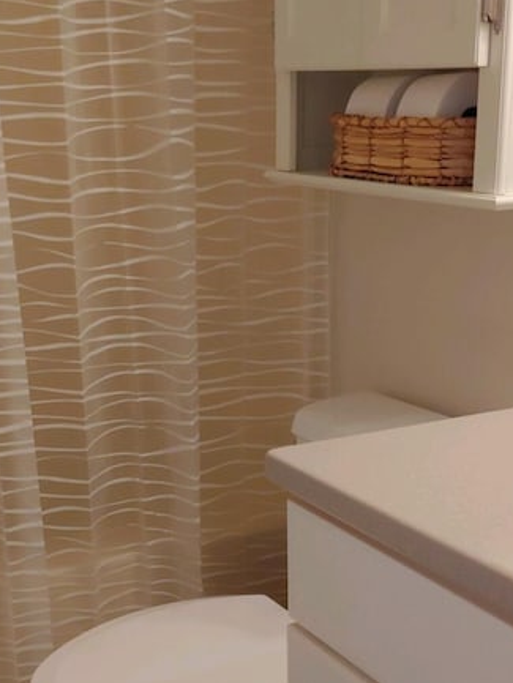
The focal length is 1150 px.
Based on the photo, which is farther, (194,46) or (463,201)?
(194,46)

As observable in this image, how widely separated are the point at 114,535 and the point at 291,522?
0.91 metres

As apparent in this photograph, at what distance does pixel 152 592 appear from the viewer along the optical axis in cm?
218

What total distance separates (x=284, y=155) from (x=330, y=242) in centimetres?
36

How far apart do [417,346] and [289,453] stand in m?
0.77

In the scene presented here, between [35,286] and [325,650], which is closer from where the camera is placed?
[325,650]

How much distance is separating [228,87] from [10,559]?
3.03ft

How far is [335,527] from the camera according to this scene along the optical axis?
1.21 meters

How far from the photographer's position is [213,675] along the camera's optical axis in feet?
5.41

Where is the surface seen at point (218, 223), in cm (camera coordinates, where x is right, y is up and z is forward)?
(-7, 22, 214)

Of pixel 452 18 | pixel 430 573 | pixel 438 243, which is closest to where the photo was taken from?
pixel 430 573

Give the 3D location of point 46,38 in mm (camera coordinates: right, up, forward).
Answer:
(-346, 494, 1925)

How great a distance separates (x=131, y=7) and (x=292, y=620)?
3.67ft

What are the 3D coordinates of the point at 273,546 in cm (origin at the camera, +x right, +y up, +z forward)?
(4, -42, 230)

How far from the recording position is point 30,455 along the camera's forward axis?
1.98 meters

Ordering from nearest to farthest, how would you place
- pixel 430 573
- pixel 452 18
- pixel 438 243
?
pixel 430 573 → pixel 452 18 → pixel 438 243

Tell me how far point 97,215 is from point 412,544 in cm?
111

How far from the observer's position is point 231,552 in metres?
2.27

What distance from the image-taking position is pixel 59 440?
6.74ft

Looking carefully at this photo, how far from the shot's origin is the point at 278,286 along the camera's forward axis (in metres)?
2.21

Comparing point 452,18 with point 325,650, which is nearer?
point 325,650

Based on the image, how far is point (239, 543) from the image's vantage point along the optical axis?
2.28 meters

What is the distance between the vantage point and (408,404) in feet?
6.60
